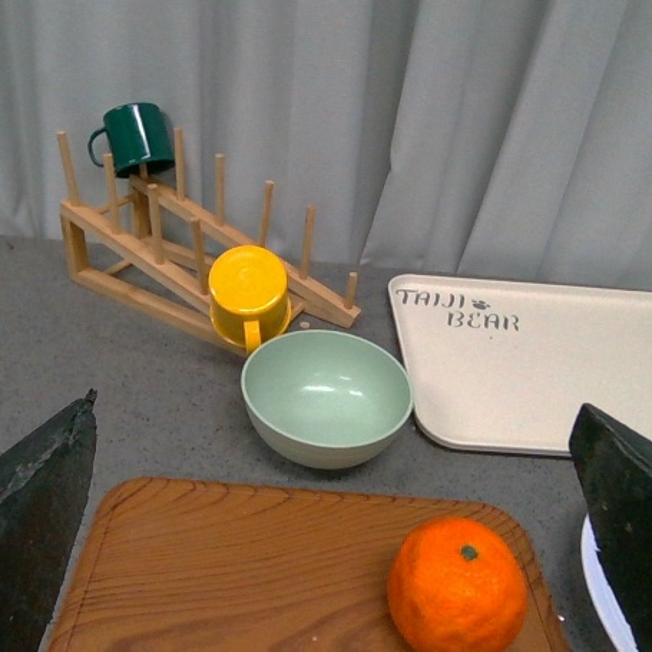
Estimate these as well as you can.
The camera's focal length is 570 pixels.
Suppose a half-photo thumbnail must include the orange at pixel (456, 579). Which half, right or left, should it show?
1. left 2. right
2.
If an object at the centre and the orange at pixel (456, 579) were listed from right to left, would the orange at pixel (456, 579) be listed before or after the centre object?
1. before 2. after
1.
